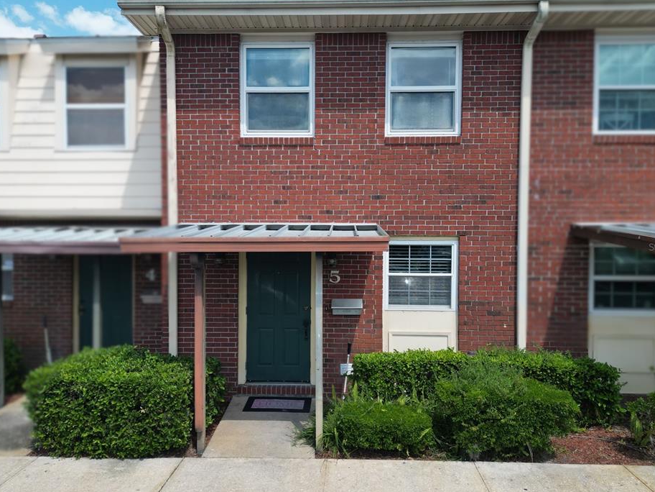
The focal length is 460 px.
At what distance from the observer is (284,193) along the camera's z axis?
21.8ft

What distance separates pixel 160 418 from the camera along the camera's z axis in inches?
205

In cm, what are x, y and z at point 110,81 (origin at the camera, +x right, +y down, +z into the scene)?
(-356, -269, 746)

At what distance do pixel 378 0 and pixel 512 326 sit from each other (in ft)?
16.0

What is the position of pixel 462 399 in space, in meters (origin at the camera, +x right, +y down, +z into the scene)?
(1.52, 1.73, 5.14)

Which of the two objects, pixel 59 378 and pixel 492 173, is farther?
pixel 492 173

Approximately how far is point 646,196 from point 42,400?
8370mm

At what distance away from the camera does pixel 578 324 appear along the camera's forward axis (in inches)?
264

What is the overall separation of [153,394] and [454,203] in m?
4.68

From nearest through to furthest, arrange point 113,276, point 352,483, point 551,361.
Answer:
1. point 352,483
2. point 551,361
3. point 113,276

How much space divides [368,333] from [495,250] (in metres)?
2.18

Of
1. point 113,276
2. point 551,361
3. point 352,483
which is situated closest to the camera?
point 352,483

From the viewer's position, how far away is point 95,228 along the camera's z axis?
7519mm

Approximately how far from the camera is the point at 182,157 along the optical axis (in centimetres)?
667

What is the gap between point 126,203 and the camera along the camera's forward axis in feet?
24.0

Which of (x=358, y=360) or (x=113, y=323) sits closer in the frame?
(x=358, y=360)

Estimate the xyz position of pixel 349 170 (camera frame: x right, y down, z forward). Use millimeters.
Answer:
(317, -1099, 6617)

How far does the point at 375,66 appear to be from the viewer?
6.55 metres

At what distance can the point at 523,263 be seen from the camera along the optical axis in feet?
21.5

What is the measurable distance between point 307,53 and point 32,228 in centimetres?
531

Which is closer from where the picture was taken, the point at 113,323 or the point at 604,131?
the point at 604,131

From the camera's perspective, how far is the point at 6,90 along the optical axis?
24.4 ft

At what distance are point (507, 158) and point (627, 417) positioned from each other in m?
3.85
